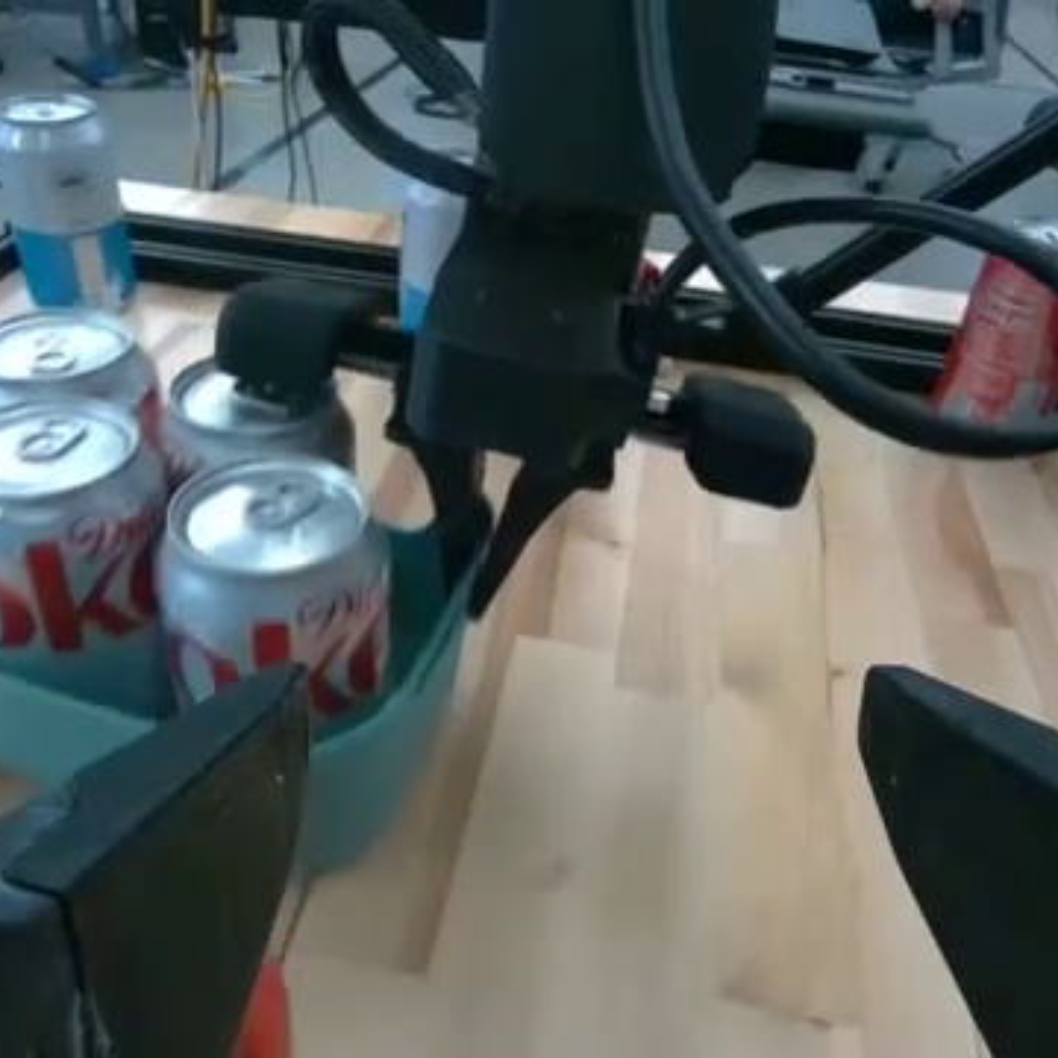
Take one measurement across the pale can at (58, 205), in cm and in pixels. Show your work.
Real span ≈ 6.5 cm
Edges: (7, 215), (120, 193)
Span in pixels = √((120 - 7)² + (215 - 193)²) = 115 px
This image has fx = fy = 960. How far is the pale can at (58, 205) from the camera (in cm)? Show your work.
Distance from the camera = focal length · real span / span in pixels = 960 · 6.5 / 115 = 54.3 cm
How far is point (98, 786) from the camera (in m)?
0.07
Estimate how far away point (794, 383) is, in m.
0.60
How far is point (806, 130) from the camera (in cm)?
95.1
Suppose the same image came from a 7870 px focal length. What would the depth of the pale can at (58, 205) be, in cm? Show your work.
Distance from the camera = focal length · real span / span in pixels = 7870 · 6.5 / 115 = 444.8 cm
